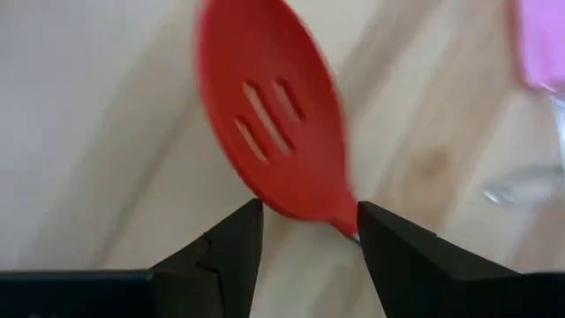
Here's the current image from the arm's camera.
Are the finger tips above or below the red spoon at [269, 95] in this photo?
Below
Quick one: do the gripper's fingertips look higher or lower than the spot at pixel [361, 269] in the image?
Higher
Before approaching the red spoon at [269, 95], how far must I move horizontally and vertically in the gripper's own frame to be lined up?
Left by 0.016 m; up by 0.040 m
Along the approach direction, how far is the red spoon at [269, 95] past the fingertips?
0.020 m
